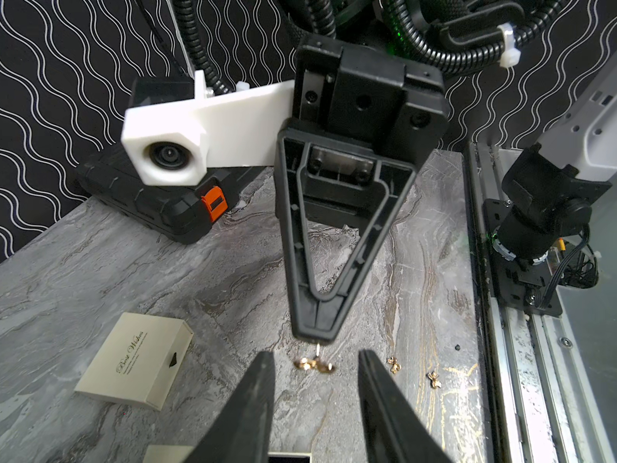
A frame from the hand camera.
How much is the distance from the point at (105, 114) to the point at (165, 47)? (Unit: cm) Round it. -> ~20 cm.
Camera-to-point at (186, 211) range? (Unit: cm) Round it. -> ~39 cm.
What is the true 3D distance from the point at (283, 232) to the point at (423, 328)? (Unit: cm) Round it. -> ~29 cm.
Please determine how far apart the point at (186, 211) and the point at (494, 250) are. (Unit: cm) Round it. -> ~47 cm.
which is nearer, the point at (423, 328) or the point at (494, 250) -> The point at (423, 328).
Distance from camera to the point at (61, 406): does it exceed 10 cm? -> Yes.
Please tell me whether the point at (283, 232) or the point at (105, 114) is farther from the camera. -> The point at (105, 114).
